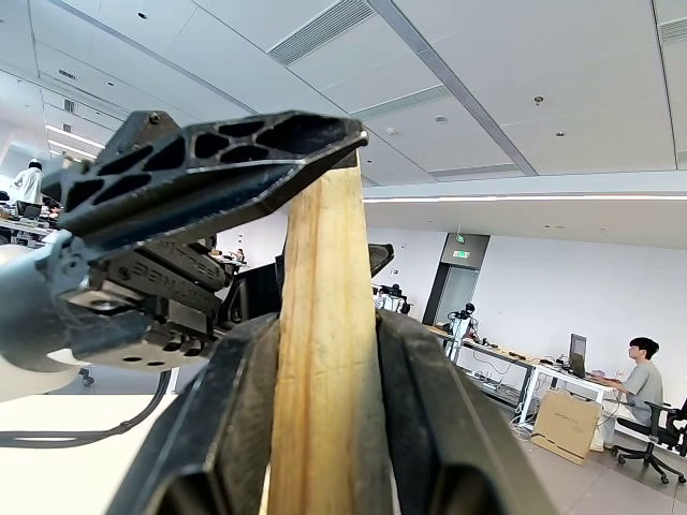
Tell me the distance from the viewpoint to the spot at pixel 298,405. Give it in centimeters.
7.6

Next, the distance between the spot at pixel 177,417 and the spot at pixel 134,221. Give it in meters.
0.056

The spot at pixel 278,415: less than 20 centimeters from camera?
Yes.

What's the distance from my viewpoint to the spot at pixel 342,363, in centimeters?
8.0

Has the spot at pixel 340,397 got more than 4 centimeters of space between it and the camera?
Yes.

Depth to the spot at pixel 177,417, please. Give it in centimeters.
6.1

